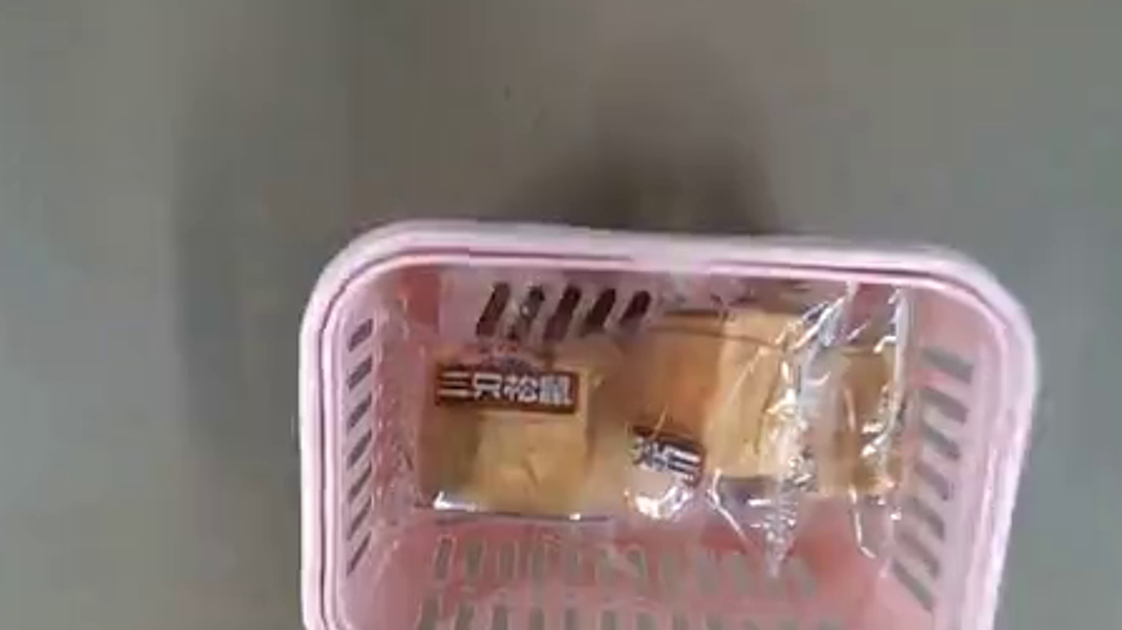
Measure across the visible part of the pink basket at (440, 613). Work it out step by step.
Physical size ≈ 27.7 cm
Edge pixels: (302, 460), (1012, 499)
Size in the image = √((1012 - 302)² + (499 - 460)²) = 711 px
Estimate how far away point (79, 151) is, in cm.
50.4
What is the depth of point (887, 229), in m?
0.494
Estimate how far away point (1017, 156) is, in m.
0.482
